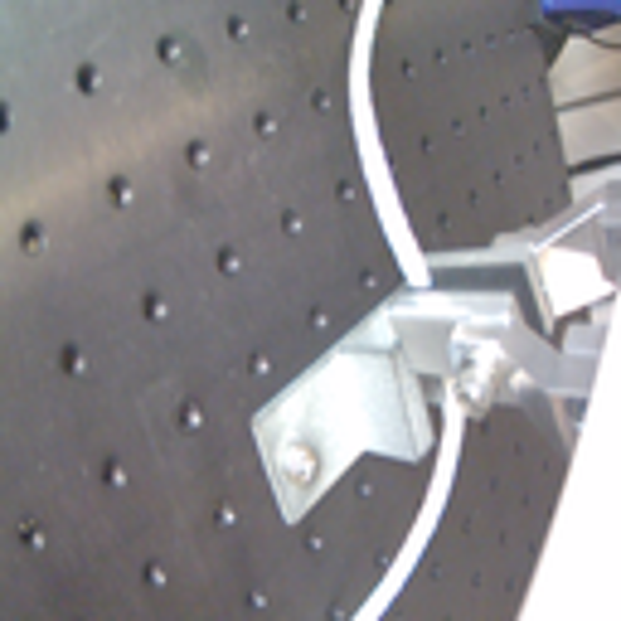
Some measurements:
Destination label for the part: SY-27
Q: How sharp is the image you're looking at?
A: Rather blurry and low-resolution
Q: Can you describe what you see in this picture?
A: A white cable or tube passes through a silvery metal bracket assembly in front of a dark panel covered with a grid of holes.
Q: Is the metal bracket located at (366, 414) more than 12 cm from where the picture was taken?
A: yep
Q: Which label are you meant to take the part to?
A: SY-27
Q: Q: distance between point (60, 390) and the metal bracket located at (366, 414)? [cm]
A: 9 cm
